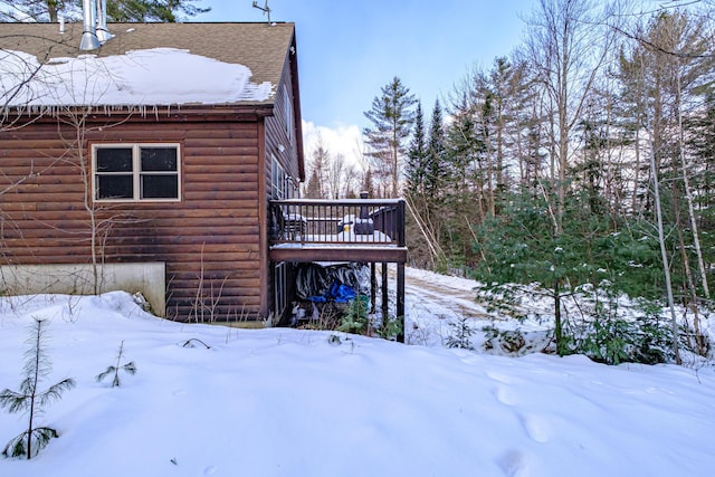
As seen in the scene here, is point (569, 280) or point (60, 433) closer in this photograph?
point (60, 433)

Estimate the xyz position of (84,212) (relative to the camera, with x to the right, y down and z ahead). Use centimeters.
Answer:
(-486, -46, 586)

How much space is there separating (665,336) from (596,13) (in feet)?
32.3

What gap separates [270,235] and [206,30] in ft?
21.4

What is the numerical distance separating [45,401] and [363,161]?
2326 cm

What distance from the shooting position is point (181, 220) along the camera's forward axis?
5.95 m

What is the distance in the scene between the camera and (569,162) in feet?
38.0

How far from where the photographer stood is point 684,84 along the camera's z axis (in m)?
6.12

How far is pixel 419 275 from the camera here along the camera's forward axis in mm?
15664

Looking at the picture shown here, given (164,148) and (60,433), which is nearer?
(60,433)

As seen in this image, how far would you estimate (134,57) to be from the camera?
6957 mm

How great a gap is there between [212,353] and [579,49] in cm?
1278

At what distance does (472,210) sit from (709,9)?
13.9 metres

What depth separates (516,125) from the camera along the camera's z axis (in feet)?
46.5

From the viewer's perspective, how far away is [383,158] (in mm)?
23016

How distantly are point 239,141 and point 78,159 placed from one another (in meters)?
2.80

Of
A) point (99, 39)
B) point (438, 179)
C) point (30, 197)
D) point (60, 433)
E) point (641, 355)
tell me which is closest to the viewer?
point (60, 433)

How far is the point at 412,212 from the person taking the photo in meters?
19.3

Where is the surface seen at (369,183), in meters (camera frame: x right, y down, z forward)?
(0.89, -4.13, 24.81)

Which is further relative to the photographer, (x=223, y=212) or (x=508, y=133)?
(x=508, y=133)

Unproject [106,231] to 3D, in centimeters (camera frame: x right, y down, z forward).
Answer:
(-447, -12, 586)

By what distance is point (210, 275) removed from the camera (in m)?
5.99

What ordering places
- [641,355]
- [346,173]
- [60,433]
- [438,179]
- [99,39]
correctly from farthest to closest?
[346,173], [438,179], [99,39], [641,355], [60,433]
